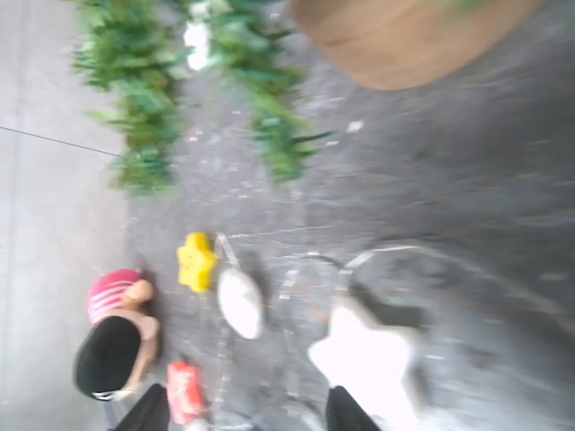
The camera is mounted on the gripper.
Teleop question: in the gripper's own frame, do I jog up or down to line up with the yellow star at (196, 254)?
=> Down
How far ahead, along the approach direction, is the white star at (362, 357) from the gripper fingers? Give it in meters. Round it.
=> 0.04 meters
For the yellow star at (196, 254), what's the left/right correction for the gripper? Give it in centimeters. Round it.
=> 6 centimeters left
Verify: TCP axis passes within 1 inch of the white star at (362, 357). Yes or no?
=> No
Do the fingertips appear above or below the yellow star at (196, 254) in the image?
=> Below
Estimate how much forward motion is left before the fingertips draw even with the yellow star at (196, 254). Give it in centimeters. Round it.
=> 19 centimeters
